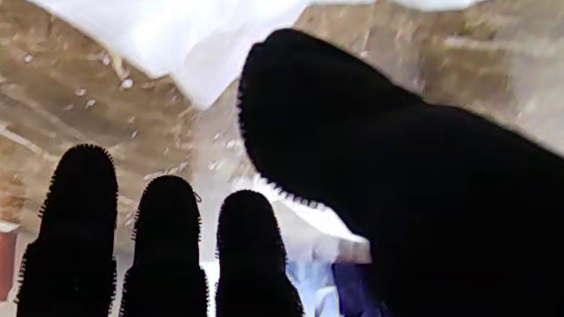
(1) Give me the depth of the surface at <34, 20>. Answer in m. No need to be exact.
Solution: about 0.17 m
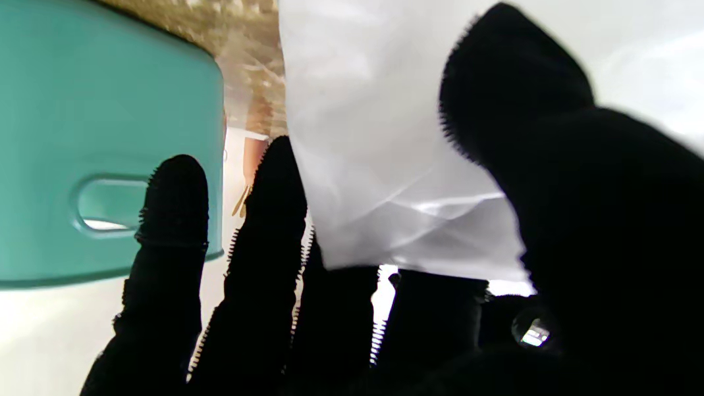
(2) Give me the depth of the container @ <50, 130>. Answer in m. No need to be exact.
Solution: about 0.15 m
